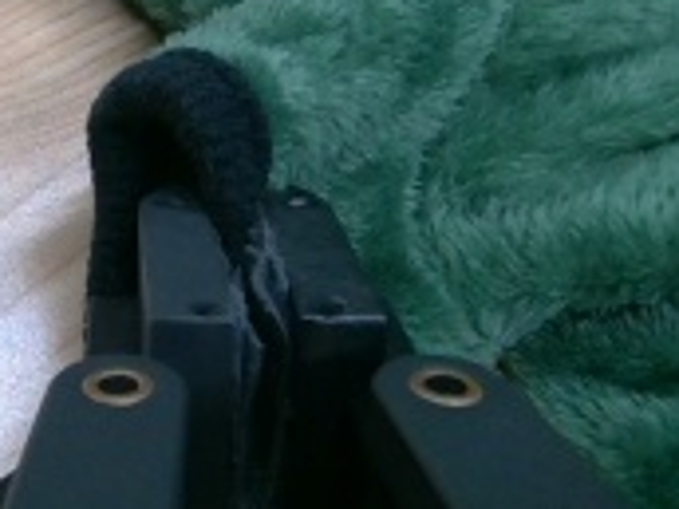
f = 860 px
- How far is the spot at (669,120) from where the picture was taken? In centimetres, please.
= 12.9
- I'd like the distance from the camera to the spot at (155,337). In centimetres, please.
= 7.1
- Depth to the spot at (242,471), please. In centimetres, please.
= 8.0
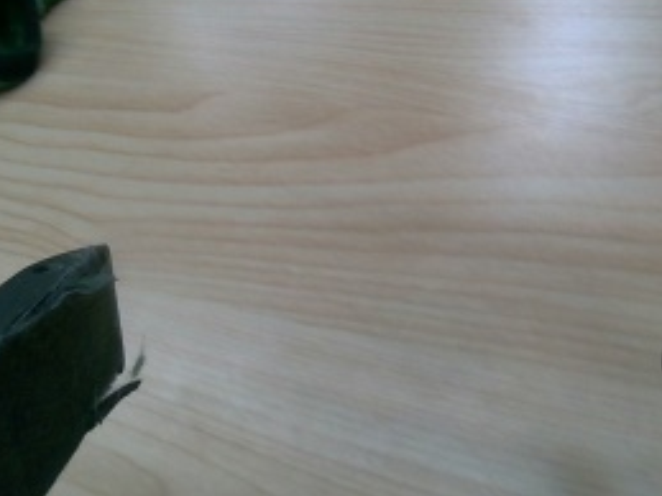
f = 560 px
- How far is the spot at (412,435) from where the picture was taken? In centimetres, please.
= 12.6
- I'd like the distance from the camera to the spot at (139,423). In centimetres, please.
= 13.5
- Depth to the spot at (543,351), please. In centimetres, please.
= 13.4
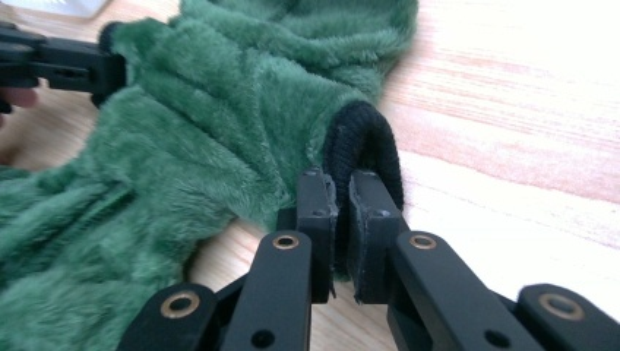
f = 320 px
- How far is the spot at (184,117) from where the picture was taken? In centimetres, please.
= 14.4
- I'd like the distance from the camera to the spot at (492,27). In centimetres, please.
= 13.1
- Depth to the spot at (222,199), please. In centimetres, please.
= 11.5
